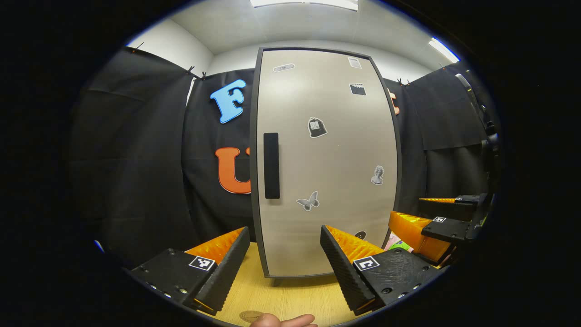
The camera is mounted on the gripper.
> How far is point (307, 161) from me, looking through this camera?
30.0 centimetres
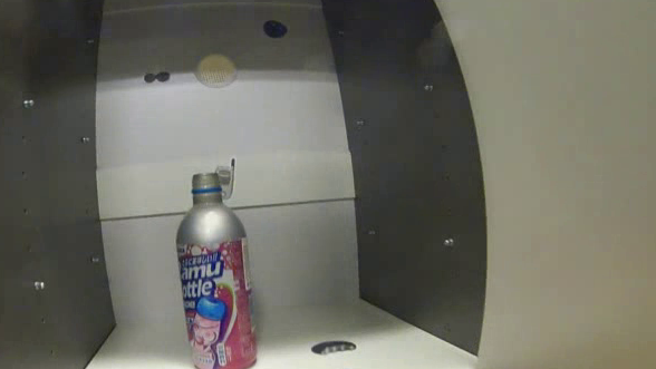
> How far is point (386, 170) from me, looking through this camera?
40.5 centimetres
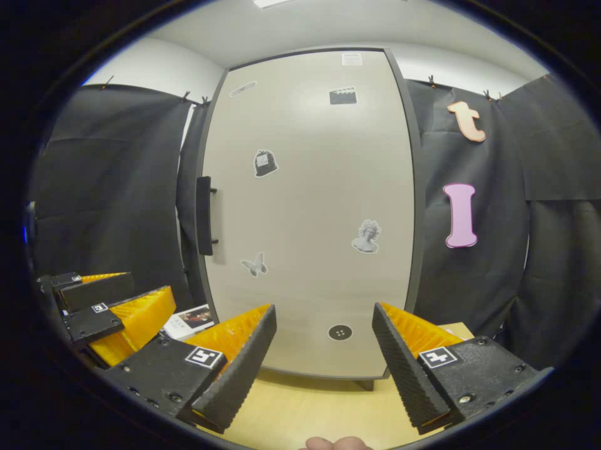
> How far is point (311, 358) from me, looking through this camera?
32.7 centimetres
